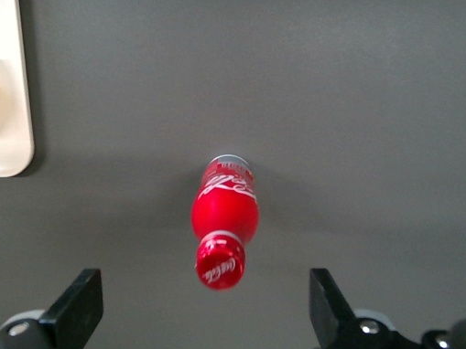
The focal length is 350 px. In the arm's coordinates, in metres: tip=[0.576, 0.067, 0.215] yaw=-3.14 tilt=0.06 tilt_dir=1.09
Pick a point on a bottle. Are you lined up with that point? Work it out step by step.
Bottle: pixel (223, 226)
Going straight down, the gripper lands at: (212, 218)
Error right in the image ≈ 0.008 m
Error up in the image ≈ -0.004 m
Image right, in the arm's axes = (cos(yaw), sin(yaw)) = (cos(-3.14), sin(-3.14)) = (-1.000, -0.002)
Image up, in the arm's axes = (-sin(yaw), cos(yaw)) = (0.002, -1.000)
Move = error right * image right + error up * image up = 0.008 * (-1.000, -0.002) + (-0.004) * (0.002, -1.000) = (-0.008, 0.004) m
New position = tip + move = (0.576, 0.067) + (-0.008, 0.004) = (0.568, 0.071) m
Length of the move = sqrt((-0.008)^2 + 0.004^2) = 0.009 m
Lined up (within 0.02 m)? 0.009 < 0.02, so yes
